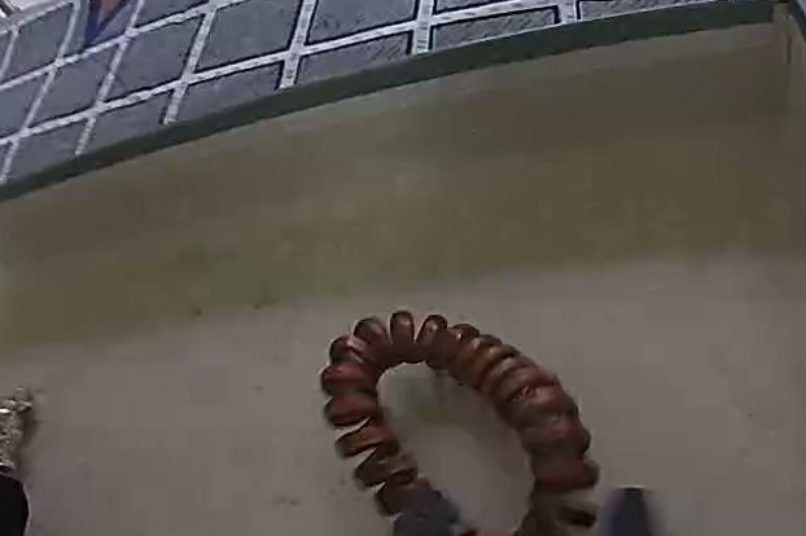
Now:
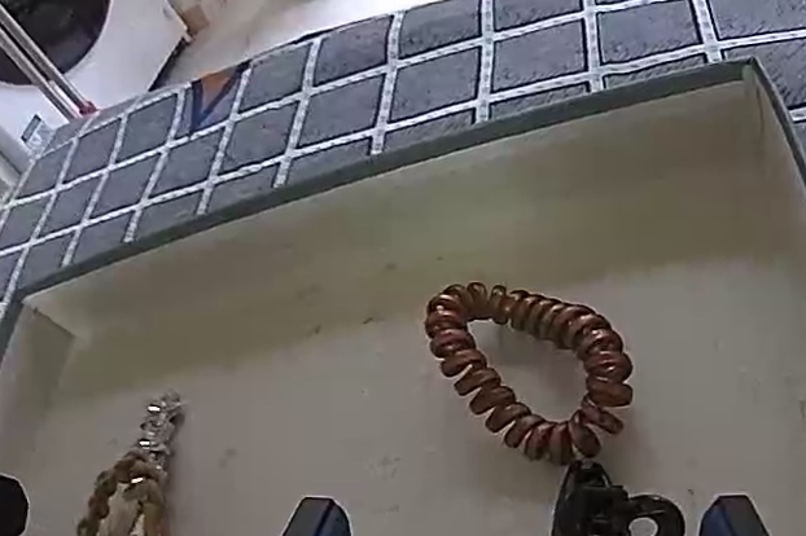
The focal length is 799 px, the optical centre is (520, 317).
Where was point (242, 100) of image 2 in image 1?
[142, 11]
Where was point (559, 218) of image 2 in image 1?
[513, 185]
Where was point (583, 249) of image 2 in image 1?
[543, 229]
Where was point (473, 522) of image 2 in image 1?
out of view
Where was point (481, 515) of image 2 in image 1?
out of view
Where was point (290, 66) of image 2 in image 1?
out of view
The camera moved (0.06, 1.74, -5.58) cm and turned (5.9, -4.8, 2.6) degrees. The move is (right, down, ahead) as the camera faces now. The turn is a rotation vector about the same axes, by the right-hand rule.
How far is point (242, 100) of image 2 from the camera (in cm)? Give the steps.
Match in image 1: (142, 11)
Lens distortion: too large to triangulate
Estimated depth ≈ 35.1 cm
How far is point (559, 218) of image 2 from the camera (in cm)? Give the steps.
Match in image 1: (513, 185)
Lens distortion: small
Without the rotation = (513, 185) rotated by (-5.9, 4.8, -2.6) degrees = (576, 267)
Disparity in y = 267 − 218 = 49 px
Pixels from centre = 267 − 317 = -50 px
Depth = (focal length × move down − pixels from centre × move ahead) / disparity = (799 × 1.74 − (-50) × (-5.58)) / 49 = (1390.26 − 279) / 49 = 1111.26 / 49 = 22.7 cm
